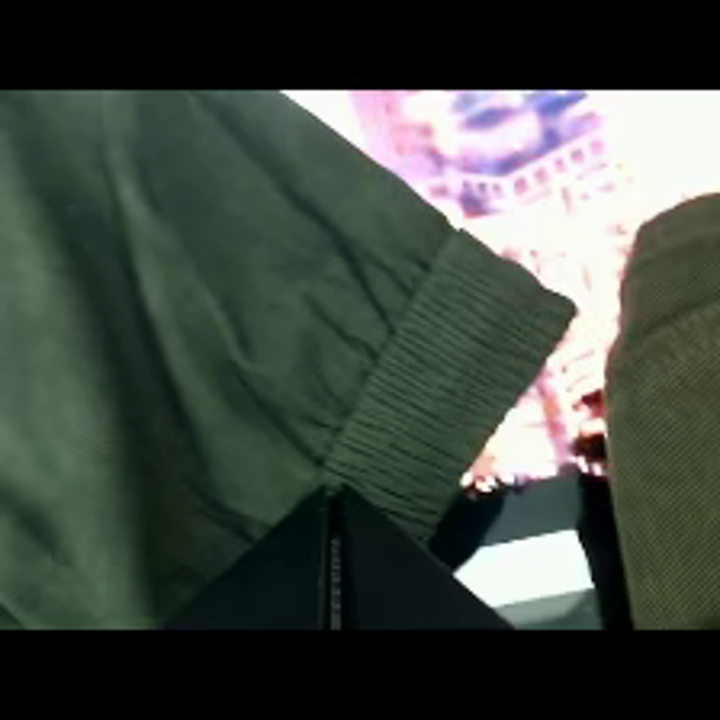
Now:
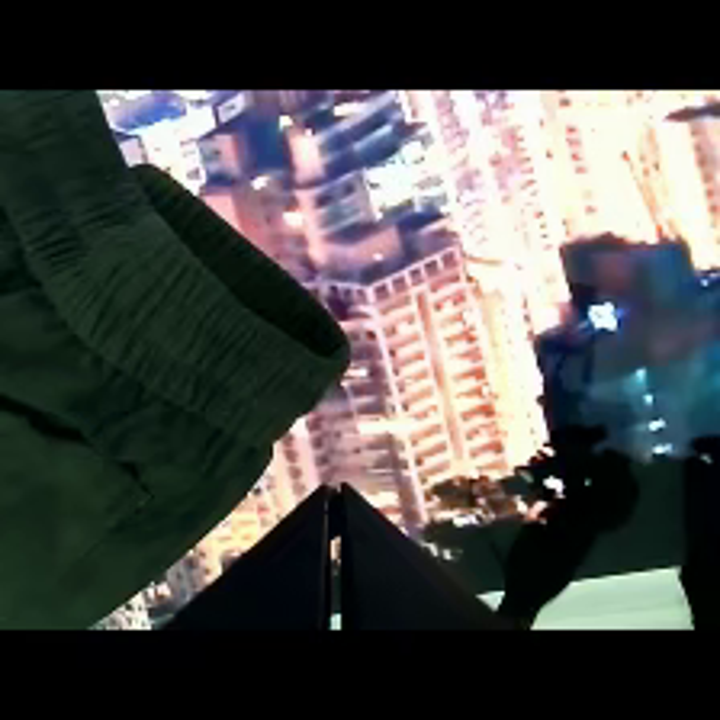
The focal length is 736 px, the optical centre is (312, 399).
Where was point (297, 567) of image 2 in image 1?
on the gripper
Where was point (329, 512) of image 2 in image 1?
on the gripper
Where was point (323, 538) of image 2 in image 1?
on the gripper
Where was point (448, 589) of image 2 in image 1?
on the gripper
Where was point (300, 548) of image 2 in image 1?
on the gripper
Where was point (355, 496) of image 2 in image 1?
on the gripper
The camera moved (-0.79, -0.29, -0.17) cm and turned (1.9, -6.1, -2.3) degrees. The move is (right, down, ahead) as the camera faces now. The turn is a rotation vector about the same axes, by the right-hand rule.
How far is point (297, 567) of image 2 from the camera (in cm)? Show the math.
Same point in image 1: it moves with the camera, so can't triangulate
Estimated depth: about 14.2 cm
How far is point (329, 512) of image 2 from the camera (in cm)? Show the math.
Same point in image 1: it moves with the camera, so can't triangulate
Estimated depth: about 17.5 cm
